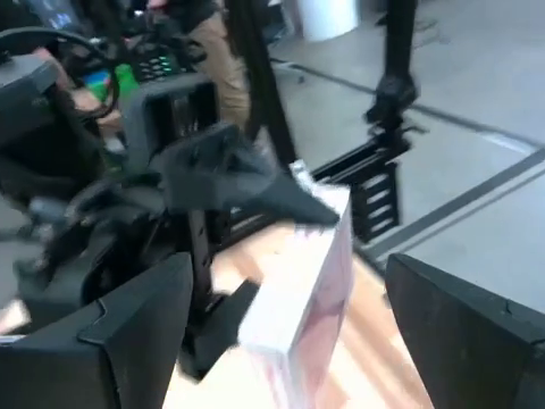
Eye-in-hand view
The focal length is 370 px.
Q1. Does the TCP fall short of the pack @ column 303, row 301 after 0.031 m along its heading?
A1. Nope

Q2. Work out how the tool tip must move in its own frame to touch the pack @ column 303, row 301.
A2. Right: 0.005 m, then down: 0.021 m, then forward: 0.015 m

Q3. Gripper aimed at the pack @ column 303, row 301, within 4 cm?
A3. Yep

